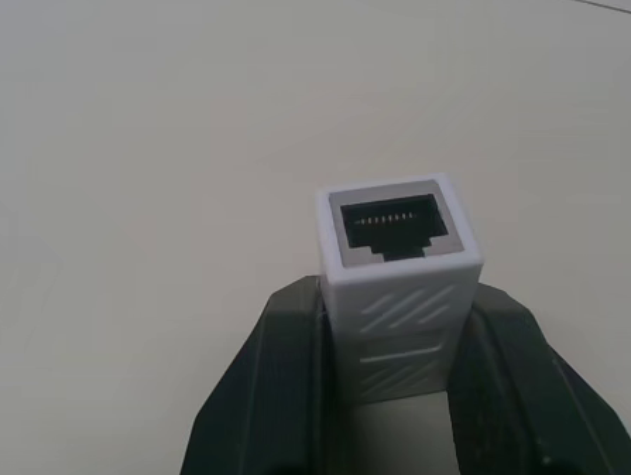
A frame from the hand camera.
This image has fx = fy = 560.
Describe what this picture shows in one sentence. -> A white Ethernet coupler with its socket facing up is held between two dark gripper fingers above a plain, light-coloured surface.
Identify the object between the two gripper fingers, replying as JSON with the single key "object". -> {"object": "white Ethernet coupler"}
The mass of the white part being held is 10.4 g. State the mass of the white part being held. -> 10.4 g
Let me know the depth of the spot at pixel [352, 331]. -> That's 76 mm.
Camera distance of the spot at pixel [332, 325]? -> Roughly 77 mm.
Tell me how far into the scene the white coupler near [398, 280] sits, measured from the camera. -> The depth is 71 mm.
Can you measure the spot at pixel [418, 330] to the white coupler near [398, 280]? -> Around 11 mm, point to point.
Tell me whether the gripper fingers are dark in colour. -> Yes, the gripper fingers are dark.
